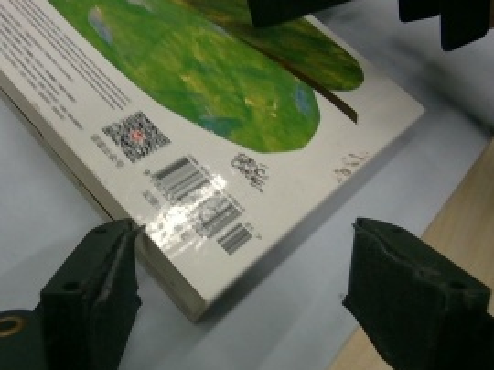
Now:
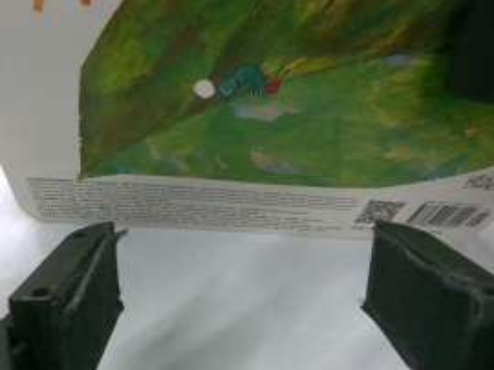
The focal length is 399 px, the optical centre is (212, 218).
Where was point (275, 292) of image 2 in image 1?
[55, 225]
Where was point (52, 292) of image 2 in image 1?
on the gripper
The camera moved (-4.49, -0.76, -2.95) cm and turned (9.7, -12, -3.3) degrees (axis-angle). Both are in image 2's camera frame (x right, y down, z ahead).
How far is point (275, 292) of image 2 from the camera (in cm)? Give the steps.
Match in image 1: (55, 225)
Lens distortion: small
Corrected for the turn = (55, 225) rotated by (-9.7, 12, 3.3) degrees = (142, 285)
Disparity in x = 142 − 275 = -133 px
Pixels from centre = 142 − 212 = -70 px
Depth = (focal length × move right − pixels from centre × move ahead) ÷ disparity = (399 × (-4.49) − (-70) × (-2.95)) ÷ (-133) = (-1791.51 − 206.5) ÷ (-133) = -1998.01 ÷ (-133) = 15.0 cm
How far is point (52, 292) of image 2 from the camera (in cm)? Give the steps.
Match in image 1: it moves with the camera, so can't triangulate
Depth by eye ≈ 6.5 cm
